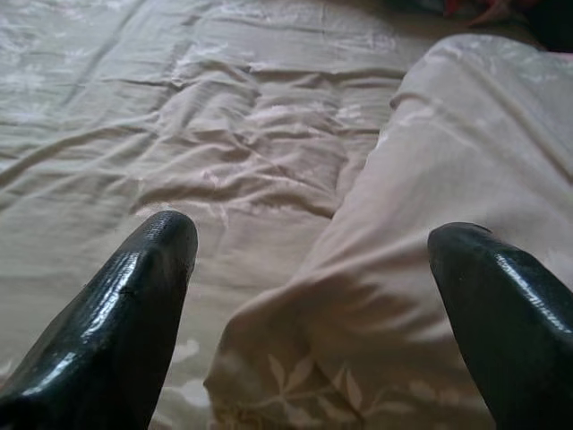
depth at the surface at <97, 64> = 641 millimetres
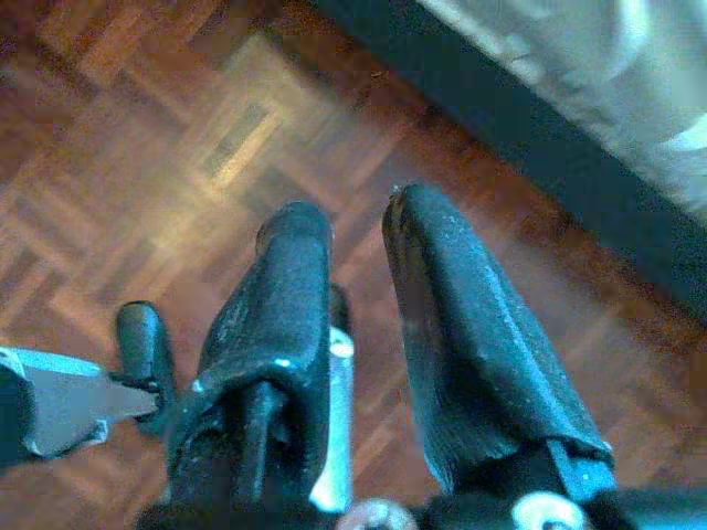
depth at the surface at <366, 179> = 650 millimetres
